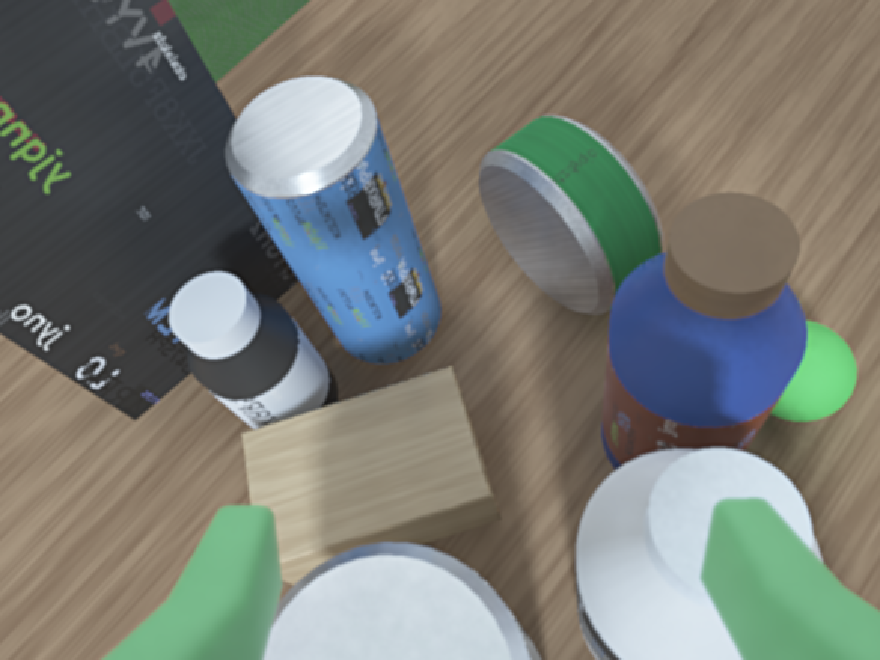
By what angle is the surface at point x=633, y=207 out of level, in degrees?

46

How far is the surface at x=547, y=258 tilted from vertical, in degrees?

0

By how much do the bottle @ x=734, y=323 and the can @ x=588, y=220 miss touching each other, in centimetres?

2.0

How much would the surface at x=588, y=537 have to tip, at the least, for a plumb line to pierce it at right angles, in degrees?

60

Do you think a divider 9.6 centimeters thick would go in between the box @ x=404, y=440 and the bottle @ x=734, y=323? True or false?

false

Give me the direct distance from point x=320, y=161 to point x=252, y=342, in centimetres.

7.9

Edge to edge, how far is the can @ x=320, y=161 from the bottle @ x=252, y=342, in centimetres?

1.2

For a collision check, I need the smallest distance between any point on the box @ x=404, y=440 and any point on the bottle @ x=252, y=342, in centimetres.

0.5

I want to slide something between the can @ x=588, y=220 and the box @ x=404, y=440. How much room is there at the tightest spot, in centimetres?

6.3

